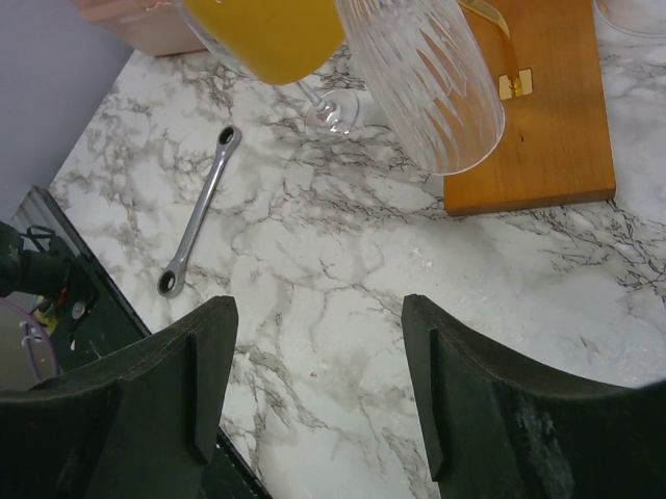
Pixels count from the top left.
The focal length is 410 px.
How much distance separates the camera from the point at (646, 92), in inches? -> 12.0 inches
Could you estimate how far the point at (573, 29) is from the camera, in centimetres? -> 32.6 centimetres
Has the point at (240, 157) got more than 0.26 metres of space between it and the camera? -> yes
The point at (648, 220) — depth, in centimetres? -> 28.1 centimetres
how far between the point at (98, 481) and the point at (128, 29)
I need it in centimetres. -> 72.2 centimetres
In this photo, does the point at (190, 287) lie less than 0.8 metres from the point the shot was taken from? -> yes
